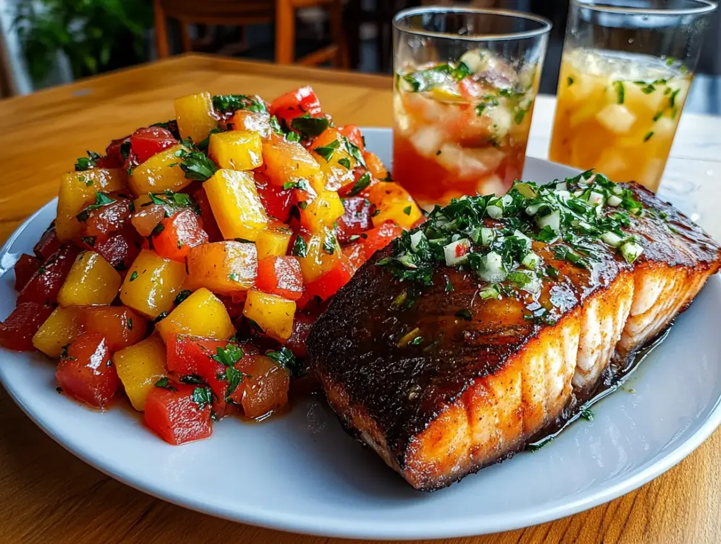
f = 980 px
Is the gap between the camera and the clear glass tumbler at <463, 98> smaller than 19 centimeters?
No.
please estimate depth for the yellow mango cube at <198, 317>
No need to be exact.
Approx. 32 centimeters.
I'd like to know which is nearer the camera: the diced red pepper at <202, 364> or the glass rim at <473, 10>.
The diced red pepper.
So how far away from us is the red tomato cube at <88, 371> in this picture? No need to be exact.
Approx. 31 centimeters.
Who is nearer to the camera, the surface at <357, 460> or the surface at <423, 162>?
The surface at <357, 460>.
Nearer to camera: the surface at <522, 61>, or the surface at <511, 397>?
The surface at <511, 397>.
If I drew a straight line from the yellow mango cube at <198, 317> to the clear glass tumbler at <463, 98>, how long would it be? No need to be exact.
Approx. 17 centimeters.
